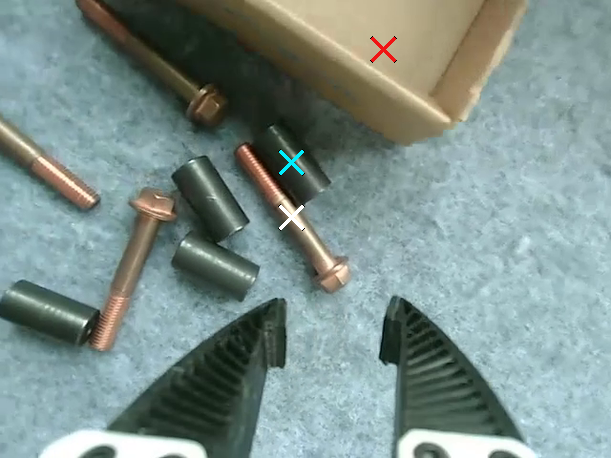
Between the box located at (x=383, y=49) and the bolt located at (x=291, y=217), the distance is nine centimetres.
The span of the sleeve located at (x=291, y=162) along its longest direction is three centimetres.
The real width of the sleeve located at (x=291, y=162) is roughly two centimetres.
